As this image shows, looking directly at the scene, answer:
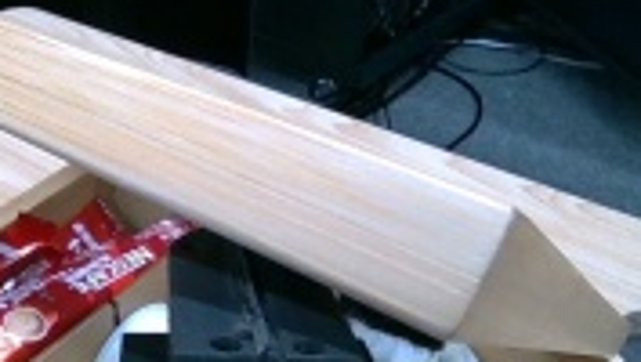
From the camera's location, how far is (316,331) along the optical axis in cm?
8.5

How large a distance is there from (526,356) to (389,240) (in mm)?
209

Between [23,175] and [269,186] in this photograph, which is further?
[23,175]

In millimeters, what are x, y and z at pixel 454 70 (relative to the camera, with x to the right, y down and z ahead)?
(295, -248, 1942)

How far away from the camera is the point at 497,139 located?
5.617 feet

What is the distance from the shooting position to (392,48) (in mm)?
1774

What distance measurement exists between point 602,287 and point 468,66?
158.9 centimetres

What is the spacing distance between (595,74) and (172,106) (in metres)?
1.970

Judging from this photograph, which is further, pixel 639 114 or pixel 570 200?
pixel 639 114

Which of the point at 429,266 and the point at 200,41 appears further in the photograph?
the point at 200,41

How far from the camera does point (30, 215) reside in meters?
0.311

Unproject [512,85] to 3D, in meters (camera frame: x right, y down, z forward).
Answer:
(0.413, -0.206, 1.897)

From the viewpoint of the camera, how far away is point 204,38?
4.981 ft

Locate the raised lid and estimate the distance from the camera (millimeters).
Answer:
(128, 142), 91 millimeters

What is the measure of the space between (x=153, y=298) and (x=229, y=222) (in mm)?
223

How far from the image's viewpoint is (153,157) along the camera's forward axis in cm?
9.0

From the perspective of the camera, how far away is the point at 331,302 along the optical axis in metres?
0.094

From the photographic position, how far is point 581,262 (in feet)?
1.384
